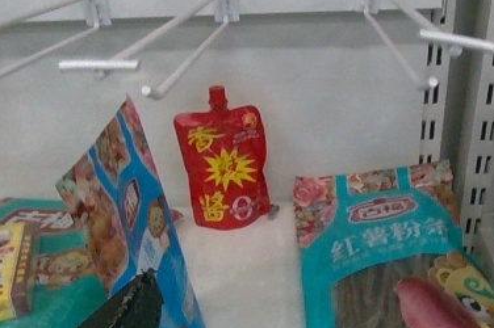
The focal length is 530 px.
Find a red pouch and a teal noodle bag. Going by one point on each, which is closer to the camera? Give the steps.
Red pouch: pixel (224, 171), depth ≈ 60.7 cm
Teal noodle bag: pixel (426, 314), depth ≈ 44.3 cm
Depths: 44.3 < 60.7
Answer: teal noodle bag
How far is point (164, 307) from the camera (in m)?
0.41
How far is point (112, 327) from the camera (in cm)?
8.0
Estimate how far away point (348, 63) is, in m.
0.61
